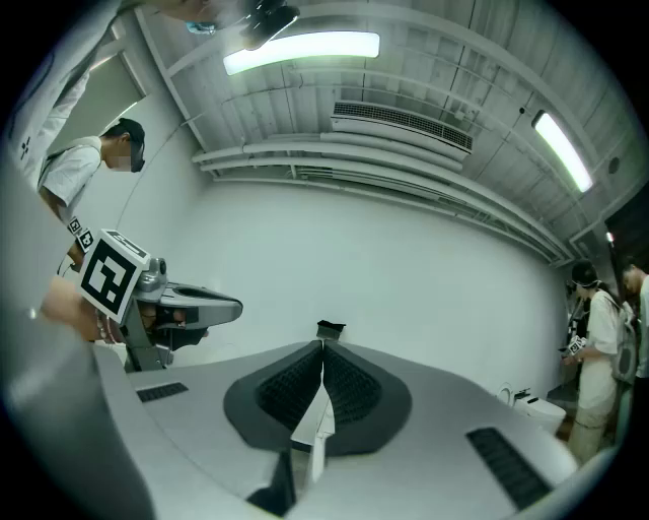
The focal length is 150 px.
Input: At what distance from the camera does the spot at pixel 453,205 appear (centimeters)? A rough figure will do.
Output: I'd say 146 centimeters.
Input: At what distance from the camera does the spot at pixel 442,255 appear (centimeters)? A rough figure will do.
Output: I'd say 133 centimeters.
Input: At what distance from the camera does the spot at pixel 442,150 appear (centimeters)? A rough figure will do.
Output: I'd say 101 centimeters.
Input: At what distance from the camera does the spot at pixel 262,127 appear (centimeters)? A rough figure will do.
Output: I'd say 146 centimeters.
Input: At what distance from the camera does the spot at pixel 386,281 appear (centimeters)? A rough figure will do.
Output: I'd say 127 centimeters.
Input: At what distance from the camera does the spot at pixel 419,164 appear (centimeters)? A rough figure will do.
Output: I'd say 111 centimeters.
